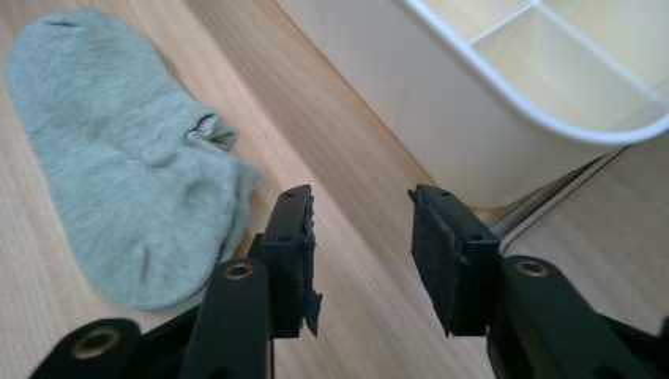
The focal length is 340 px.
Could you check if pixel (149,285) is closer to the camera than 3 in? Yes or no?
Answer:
no
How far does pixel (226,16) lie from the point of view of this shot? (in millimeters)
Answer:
about 196 mm
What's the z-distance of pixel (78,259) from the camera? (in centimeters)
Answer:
about 14.8 cm
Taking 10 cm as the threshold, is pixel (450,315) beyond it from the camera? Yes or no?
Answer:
no
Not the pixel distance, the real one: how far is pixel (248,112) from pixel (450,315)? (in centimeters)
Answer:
about 13.8 cm
